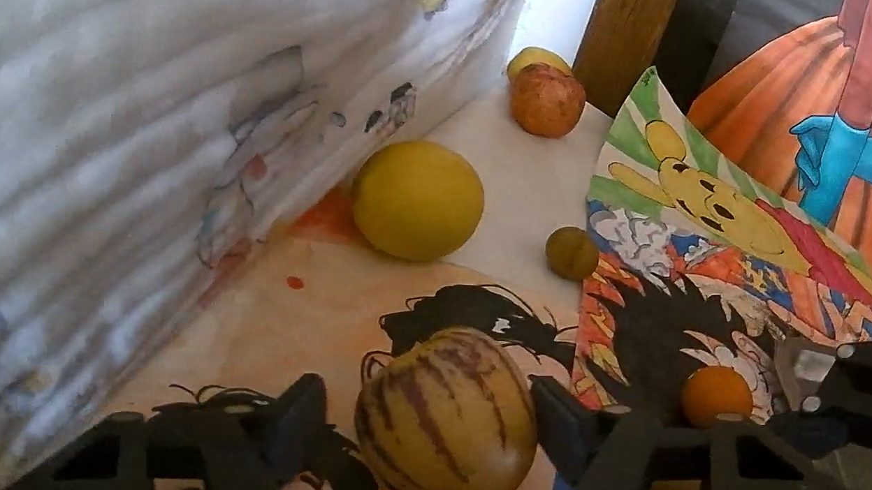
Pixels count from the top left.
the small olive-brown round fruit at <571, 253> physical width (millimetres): 29
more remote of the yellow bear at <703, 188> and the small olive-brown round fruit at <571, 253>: yellow bear
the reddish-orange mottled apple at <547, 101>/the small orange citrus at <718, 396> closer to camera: small orange citrus
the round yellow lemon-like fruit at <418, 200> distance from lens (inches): 8
